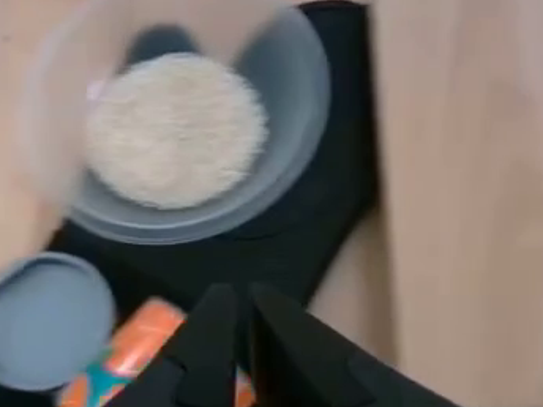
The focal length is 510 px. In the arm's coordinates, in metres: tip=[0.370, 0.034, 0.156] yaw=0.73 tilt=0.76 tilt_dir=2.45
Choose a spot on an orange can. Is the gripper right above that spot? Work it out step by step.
Orange can: pixel (130, 355)
Spot straight below the gripper: (263, 383)
Error right in the picture ≈ -0.050 m
Error up in the picture ≈ 0.004 m
Picture right, in the arm's axes = (cos(yaw), sin(yaw)) = (cos(0.73), sin(0.73)) = (0.745, 0.667)
Picture up, in the arm's axes = (-sin(yaw), cos(yaw)) = (-0.667, 0.745)
Move = error right × picture right + error up × picture up = -0.050 × (0.745, 0.667) + 0.004 × (-0.667, 0.745) = (-0.040, -0.030) m
New position = tip + move = (0.370, 0.034) + (-0.040, -0.030) = (0.330, 0.004) m
Distance to move = √((-0.040)² + (-0.030)²) = 0.050 m
Lined up (within 0.02 m)? 0.050 ≥ 0.02, so no
